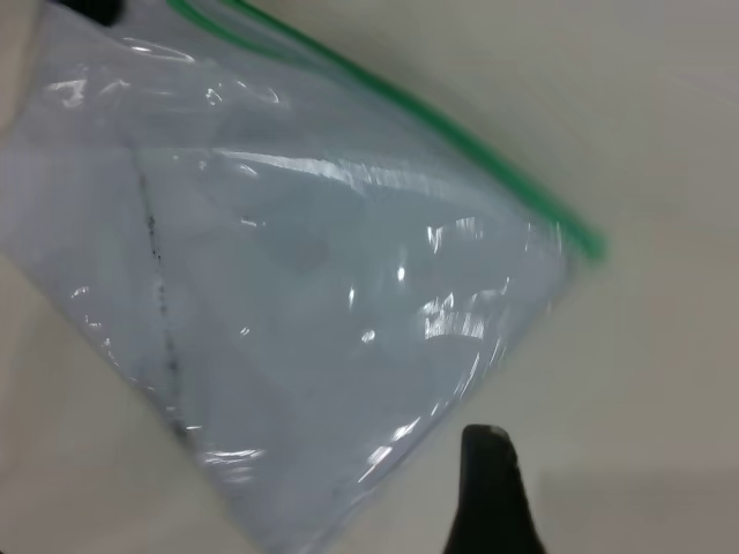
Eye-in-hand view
How far does the surface at 598,307 lie from the point of view of this shot? Use inches. -> About 14.7 inches
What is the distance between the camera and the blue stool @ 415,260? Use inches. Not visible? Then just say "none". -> none
Depth estimate for the bag @ 289,266, please. Use inches. Not visible? Then just say "none". -> About 16.5 inches
